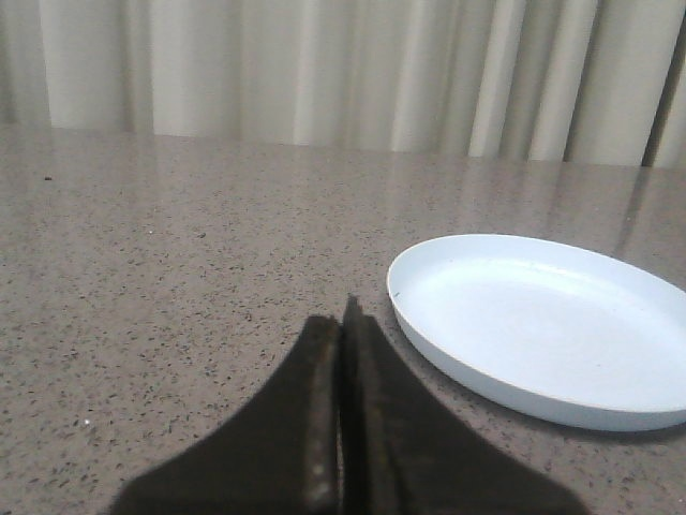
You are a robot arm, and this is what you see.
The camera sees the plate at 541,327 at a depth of 31.0 cm.
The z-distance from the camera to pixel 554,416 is 23.4 cm.
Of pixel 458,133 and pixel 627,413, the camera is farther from pixel 458,133.
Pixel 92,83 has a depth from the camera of 66.5 cm.
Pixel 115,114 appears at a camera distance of 68.9 cm.
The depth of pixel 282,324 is 29.2 cm.
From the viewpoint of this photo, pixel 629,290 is 34.5 cm away.
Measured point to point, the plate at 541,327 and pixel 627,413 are 9.3 cm apart.
